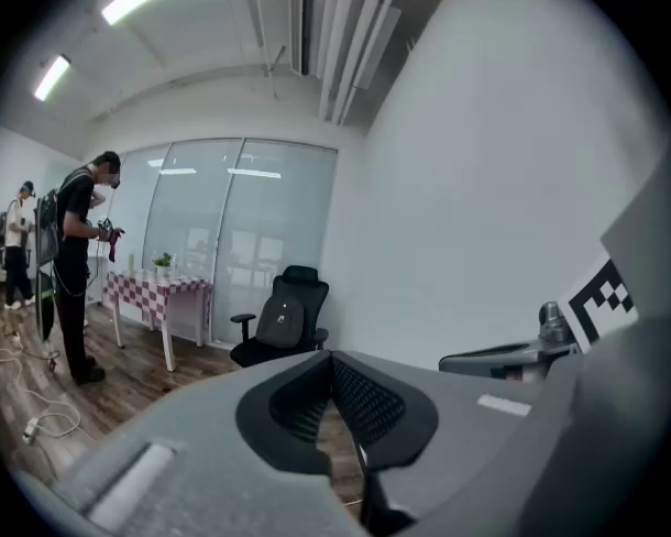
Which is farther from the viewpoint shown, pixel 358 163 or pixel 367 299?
pixel 358 163

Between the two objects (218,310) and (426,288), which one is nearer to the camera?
(426,288)

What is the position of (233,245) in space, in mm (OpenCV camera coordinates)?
(-1046, -237, 1541)

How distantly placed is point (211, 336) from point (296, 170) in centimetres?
208.3

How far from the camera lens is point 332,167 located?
1717 mm

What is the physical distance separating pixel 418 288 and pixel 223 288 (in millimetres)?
1754

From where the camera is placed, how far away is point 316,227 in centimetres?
170.1

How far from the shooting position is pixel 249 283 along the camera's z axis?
5.192 feet

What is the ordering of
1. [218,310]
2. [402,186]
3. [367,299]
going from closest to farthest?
1. [402,186]
2. [367,299]
3. [218,310]

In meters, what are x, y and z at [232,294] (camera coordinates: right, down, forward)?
(-1.071, 0.268, 1.550)

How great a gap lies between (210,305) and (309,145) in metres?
2.105

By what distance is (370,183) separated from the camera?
1.468m

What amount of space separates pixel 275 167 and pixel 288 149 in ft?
0.934

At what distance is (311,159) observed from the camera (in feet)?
5.475

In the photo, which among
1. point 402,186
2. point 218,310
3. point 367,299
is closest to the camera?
point 402,186

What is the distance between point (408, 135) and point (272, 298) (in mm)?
1554

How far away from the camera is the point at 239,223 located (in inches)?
60.87

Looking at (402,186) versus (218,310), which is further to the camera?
(218,310)

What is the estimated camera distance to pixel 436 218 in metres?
0.592

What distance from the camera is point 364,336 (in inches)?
44.20

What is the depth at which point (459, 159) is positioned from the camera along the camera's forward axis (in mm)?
460

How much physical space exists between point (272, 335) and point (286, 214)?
117.6 centimetres

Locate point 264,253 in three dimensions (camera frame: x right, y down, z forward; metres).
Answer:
(-0.721, -0.154, 1.607)
